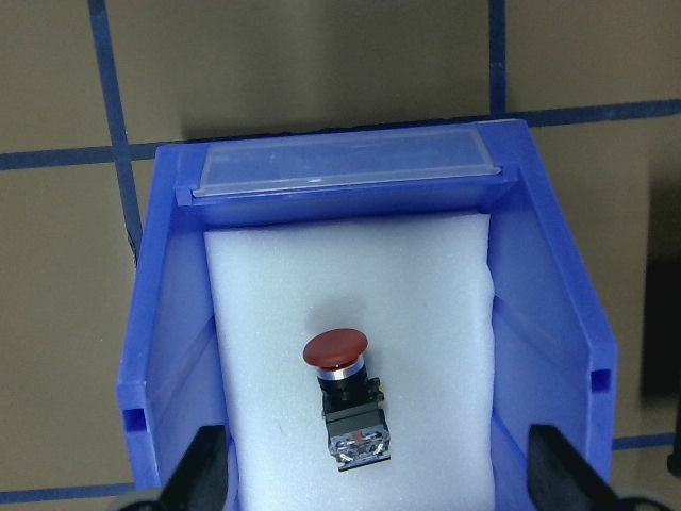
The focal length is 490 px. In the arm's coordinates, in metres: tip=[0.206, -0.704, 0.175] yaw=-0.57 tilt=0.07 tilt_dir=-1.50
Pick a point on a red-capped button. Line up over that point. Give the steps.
Red-capped button: at (336, 348)
Spot straight below the gripper: (355, 311)
Gap right in the image: about -0.012 m
Gap up in the image: about -0.013 m
Image right, in the arm's axes = (cos(yaw), sin(yaw)) = (cos(-0.57), sin(-0.57)) = (0.842, -0.540)
Image up, in the arm's axes = (-sin(yaw), cos(yaw)) = (0.540, 0.842)
Move = gap right * image right + gap up * image up = -0.012 * (0.842, -0.540) + (-0.013) * (0.540, 0.842) = (-0.017, -0.004) m
Target = tip + move = (0.206, -0.704) + (-0.017, -0.004) = (0.189, -0.708) m
Length of the move = sqrt((-0.017)^2 + (-0.004)^2) = 0.017 m
Lined up already (within 0.02 m)? 0.017 < 0.02, so yes
